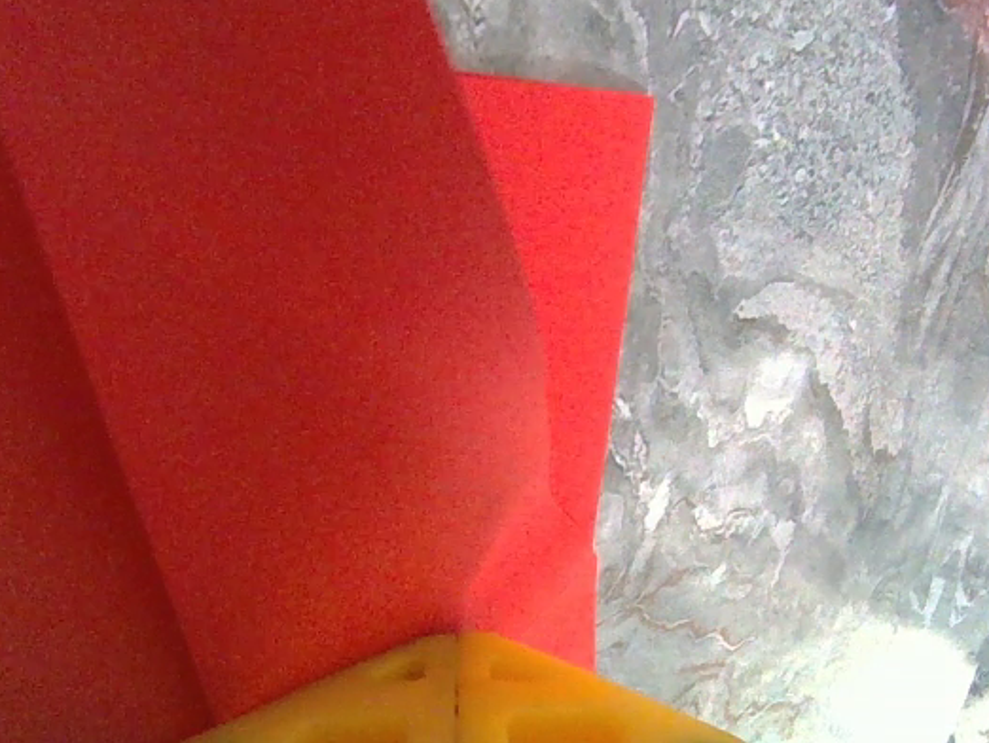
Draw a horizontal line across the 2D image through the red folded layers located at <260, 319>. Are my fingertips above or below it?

The fingertips appear below the red folded layers located at <260, 319> in the 2D image.

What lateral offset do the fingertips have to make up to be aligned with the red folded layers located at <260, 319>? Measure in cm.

About 1.6 cm left, I think.

